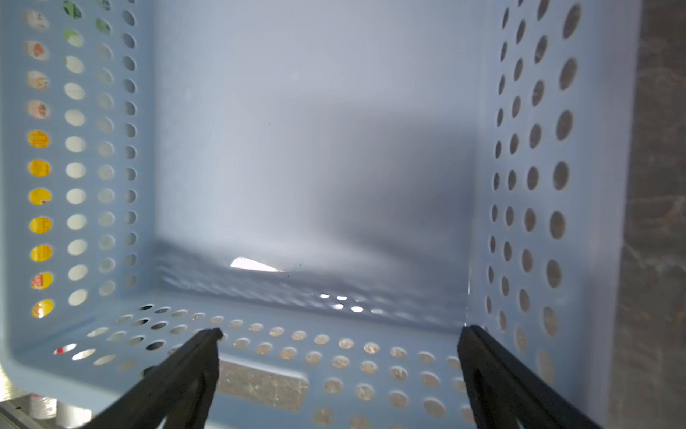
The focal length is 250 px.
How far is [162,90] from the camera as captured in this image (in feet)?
0.618

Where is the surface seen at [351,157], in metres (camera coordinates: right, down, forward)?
(0.005, -0.035, 0.161)

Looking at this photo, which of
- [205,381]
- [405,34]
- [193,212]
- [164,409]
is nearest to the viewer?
[164,409]

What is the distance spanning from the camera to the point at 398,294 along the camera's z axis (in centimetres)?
16.2

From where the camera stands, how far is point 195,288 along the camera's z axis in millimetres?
190

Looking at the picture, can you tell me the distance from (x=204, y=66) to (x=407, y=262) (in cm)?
19.8

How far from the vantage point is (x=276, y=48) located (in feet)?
0.550

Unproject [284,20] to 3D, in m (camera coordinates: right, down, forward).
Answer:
(-0.040, -0.124, 0.166)

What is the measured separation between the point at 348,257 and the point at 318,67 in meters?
0.119

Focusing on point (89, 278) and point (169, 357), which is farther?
point (89, 278)

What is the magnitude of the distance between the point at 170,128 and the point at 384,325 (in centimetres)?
20.9

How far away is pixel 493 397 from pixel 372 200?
4.10 inches

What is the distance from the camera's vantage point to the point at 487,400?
0.085 m

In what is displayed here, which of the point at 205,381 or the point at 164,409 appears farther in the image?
the point at 205,381

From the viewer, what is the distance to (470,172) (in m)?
0.147

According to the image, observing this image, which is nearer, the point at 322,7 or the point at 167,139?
the point at 322,7

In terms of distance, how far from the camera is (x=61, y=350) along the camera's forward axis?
149 millimetres

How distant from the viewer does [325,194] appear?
6.51 inches

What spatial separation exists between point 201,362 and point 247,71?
0.168m

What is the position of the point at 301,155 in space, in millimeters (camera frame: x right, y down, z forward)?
(-28, -38, 167)

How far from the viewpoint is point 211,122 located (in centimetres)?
18.0

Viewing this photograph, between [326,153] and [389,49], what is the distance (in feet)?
0.233

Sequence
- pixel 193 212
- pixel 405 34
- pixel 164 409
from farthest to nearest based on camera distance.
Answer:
pixel 193 212 → pixel 405 34 → pixel 164 409
